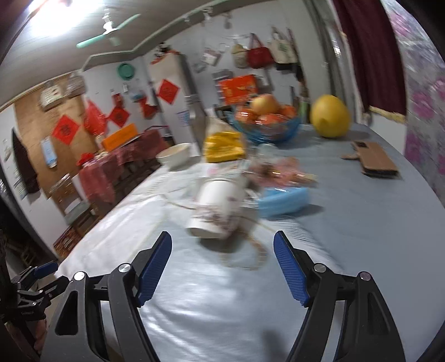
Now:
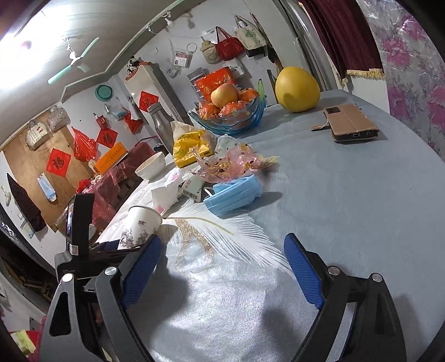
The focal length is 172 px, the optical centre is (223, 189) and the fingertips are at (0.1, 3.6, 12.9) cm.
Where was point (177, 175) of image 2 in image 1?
[216, 171]
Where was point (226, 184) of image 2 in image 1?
[278, 189]
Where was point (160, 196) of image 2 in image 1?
[199, 188]
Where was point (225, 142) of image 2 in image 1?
[267, 151]
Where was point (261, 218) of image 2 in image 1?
[308, 225]
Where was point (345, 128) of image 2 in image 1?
[373, 164]
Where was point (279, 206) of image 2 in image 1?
[323, 218]
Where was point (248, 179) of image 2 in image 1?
[300, 190]
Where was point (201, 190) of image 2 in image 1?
[244, 190]
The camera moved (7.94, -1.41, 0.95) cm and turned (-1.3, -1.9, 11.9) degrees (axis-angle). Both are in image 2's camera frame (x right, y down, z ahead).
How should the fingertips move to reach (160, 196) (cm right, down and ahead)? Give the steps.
Same point in image 1: (199, 188)
Lens distortion: small
Without the rotation = (199, 188) rotated by (1.3, 1.9, -11.9) degrees = (205, 188)
Parallax in x = 205 - 160 = 45 px
Pixels from centre = 205 - 223 = -18 px
Depth = (focal length * move right - pixels from centre * move ahead) / parallax = (172 * 7.94 - (-18) * 0.95) / 45 = (1365.68 - (-17.1)) / 45 = 1382.78 / 45 = 30.7 cm
Right of the camera ~ -11.8 cm
Down from the camera ~ 1.4 cm
Offset = (right, down, depth) - fingertips = (-11.8, 1.4, 30.7) - (0.1, 3.6, 12.9) = (-11.9, -2.2, 17.8) cm
Between the fingers? no
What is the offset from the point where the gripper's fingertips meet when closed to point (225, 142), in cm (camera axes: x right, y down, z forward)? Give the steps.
Same point in image 1: (267, 151)
Lens distortion: small
Without the rotation = (267, 151) rotated by (1.3, 1.9, -11.9) degrees = (264, 138)
Parallax in x = 264 - 225 = 39 px
Pixels from centre = 264 - 223 = 41 px
Depth = (focal length * move right - pixels from centre * move ahead) / parallax = (172 * 7.94 - 41 * 0.95) / 39 = (1365.68 - 38.95) / 39 = 1326.73 / 39 = 34.0 cm
Right of the camera ~ 0.3 cm
Down from the camera ~ -9.5 cm
Offset = (right, down, depth) - fingertips = (0.3, -9.5, 34.0) - (0.1, 3.6, 12.9) = (0.2, -13.1, 21.1) cm
Between the fingers? no
